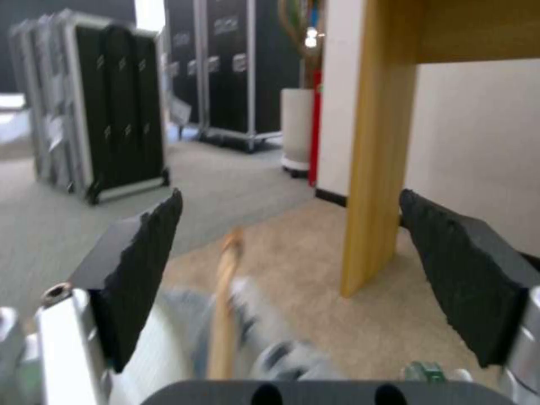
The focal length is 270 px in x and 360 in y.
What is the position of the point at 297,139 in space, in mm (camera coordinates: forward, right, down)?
(1929, 191, -333)

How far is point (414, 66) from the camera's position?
89.9cm

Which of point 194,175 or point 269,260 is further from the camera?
point 194,175

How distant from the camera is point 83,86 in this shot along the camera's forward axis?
1.301 meters

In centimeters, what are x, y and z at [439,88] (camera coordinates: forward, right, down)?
(111.9, 70.0, -35.5)

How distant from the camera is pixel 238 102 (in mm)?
2476

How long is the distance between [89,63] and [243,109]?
1318mm

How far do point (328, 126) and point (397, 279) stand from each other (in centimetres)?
79.0

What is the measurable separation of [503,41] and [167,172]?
64.34 inches

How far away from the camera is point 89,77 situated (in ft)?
4.313

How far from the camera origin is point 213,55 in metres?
2.601

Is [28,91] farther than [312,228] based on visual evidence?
Yes

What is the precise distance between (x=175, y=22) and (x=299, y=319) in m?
2.967

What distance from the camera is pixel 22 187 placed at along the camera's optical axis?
1.630 meters

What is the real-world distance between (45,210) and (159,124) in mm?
658

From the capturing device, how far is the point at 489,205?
3.459 feet

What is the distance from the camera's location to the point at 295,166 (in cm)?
195.9

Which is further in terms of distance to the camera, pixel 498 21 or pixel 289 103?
pixel 289 103

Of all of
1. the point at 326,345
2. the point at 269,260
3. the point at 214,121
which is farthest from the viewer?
the point at 214,121

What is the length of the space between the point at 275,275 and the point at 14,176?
1.956 meters

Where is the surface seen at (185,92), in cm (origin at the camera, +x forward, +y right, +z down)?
(299.7, -94.7, -90.7)

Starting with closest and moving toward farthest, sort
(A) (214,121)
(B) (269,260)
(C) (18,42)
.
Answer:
(B) (269,260) → (C) (18,42) → (A) (214,121)

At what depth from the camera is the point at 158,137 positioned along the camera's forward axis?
162.5 centimetres
